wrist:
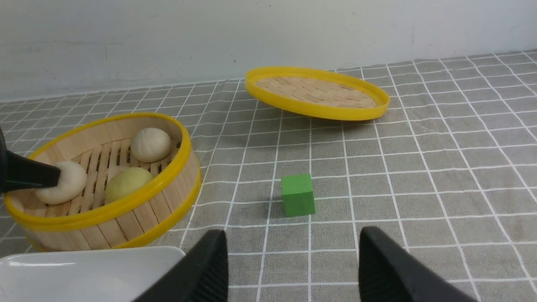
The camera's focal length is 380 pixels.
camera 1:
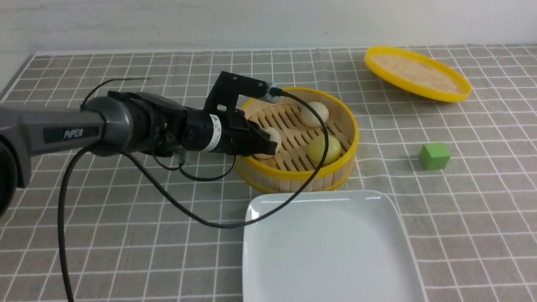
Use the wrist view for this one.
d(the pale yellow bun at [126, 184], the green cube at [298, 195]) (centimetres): 19
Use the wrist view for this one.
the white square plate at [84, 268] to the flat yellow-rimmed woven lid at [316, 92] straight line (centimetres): 42
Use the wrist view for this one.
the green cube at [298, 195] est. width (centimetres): 3
